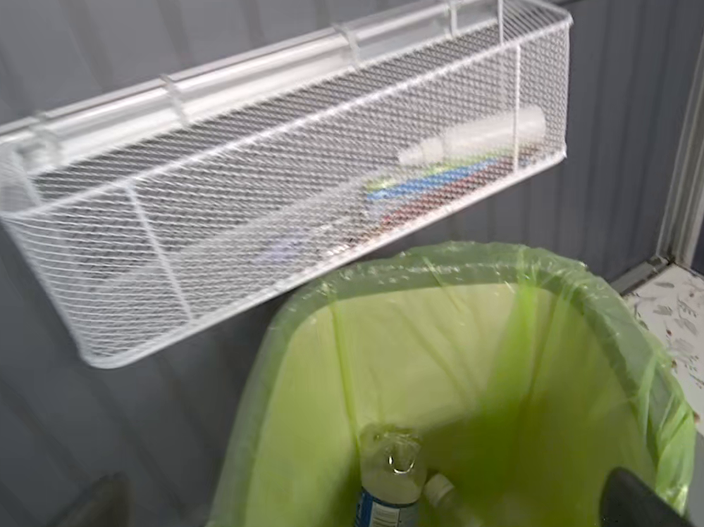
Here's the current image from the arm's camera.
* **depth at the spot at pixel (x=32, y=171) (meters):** 0.313
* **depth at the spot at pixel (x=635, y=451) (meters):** 0.271
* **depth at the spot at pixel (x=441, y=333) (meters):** 0.416
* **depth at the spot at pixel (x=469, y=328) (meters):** 0.409
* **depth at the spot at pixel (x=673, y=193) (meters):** 0.733
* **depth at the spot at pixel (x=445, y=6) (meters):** 0.391
